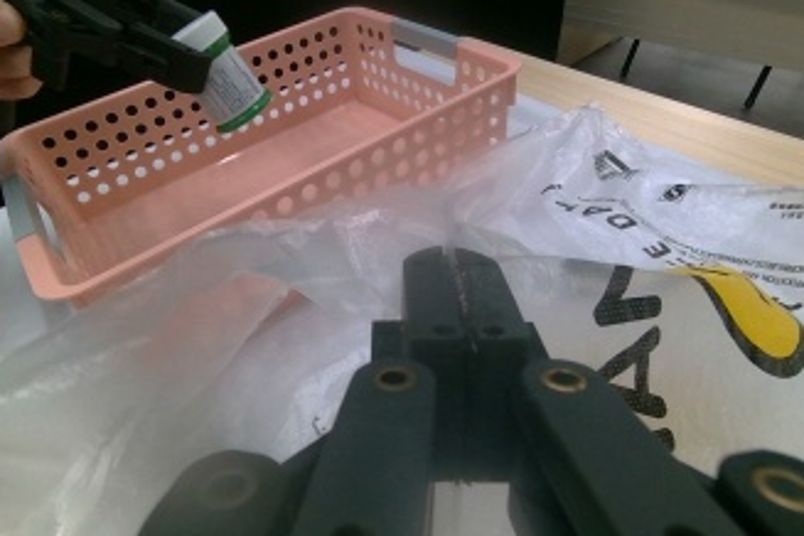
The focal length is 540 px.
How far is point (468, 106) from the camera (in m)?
0.320
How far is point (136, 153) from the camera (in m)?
0.417
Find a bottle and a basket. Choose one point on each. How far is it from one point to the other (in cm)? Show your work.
Bottle: at (234, 97), depth ≈ 29.0 cm
Basket: at (124, 178), depth ≈ 41.7 cm
Offset in the image plane ≈ 12.8 cm
Depth offset = 41.7 - 29.0 = 12.7 cm
Distance = √(offset in the image plane² + depth offset²) = √(12.8² + 12.7²) = 18.0 cm
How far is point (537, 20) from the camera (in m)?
1.278
